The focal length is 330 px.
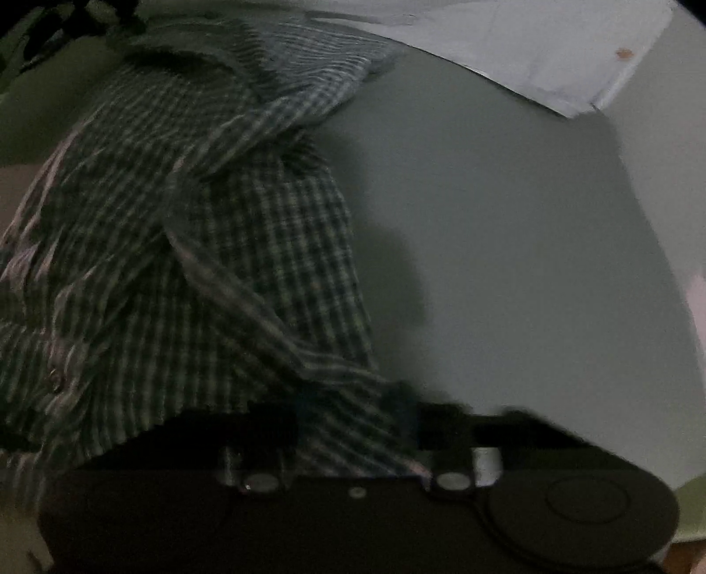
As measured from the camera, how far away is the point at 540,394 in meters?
0.179

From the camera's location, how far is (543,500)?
0.045m

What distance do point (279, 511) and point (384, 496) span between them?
1.9 cm

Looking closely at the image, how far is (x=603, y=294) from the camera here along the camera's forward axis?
23.7 centimetres

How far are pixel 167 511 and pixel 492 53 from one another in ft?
2.133

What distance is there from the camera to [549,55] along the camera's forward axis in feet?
1.244

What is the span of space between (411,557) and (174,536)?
0.037m

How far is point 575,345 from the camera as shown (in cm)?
20.3

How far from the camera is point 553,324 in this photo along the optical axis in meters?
0.206

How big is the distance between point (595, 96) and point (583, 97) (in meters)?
0.038

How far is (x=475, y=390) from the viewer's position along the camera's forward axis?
170 millimetres

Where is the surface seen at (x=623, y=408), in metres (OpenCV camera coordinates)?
(0.212, 0.083, 0.192)

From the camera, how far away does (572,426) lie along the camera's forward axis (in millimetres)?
174

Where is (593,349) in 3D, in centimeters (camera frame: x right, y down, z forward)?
(18.2, 3.3, 20.7)

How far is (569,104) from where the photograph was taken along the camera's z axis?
17.68 inches

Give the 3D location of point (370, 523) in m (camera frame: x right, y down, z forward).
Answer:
(0.002, 0.036, 0.046)
